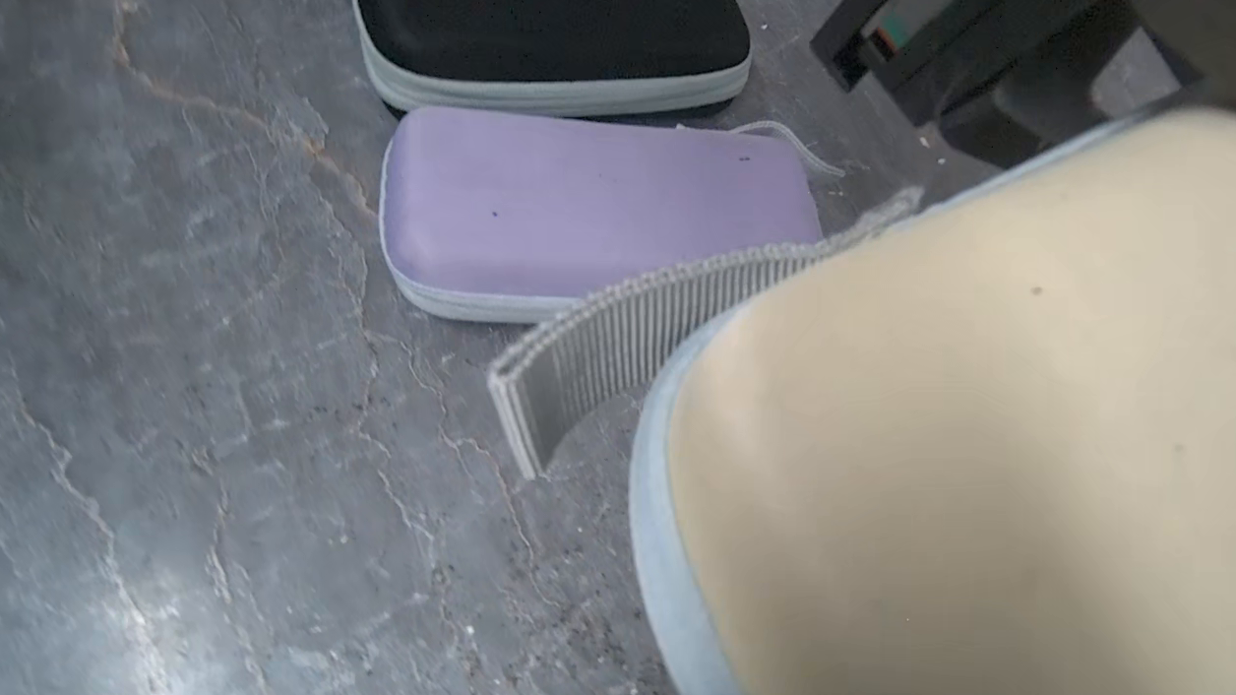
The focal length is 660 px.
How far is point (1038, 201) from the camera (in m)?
0.093
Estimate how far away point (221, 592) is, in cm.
21.0
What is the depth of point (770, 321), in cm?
8.5
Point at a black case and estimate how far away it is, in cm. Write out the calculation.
Pixel: (545, 4)
Edges: (353, 13), (750, 39)
Size in pixels = √((750 − 353)² + (39 − 13)²) = 398 px
Actual size ≈ 17.0 cm
Distance = focal length × actual size / size in pixels = 660 × 17.0 / 398 = 28.2 cm
